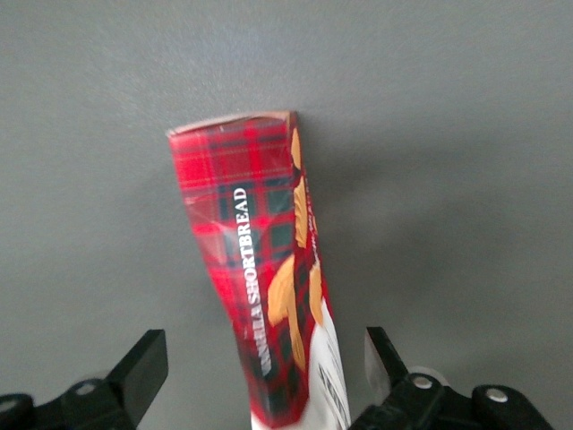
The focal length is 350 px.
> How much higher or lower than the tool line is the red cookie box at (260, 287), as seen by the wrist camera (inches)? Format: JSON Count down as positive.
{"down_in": -1.3}
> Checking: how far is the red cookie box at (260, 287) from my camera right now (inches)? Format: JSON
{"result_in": 5.0}
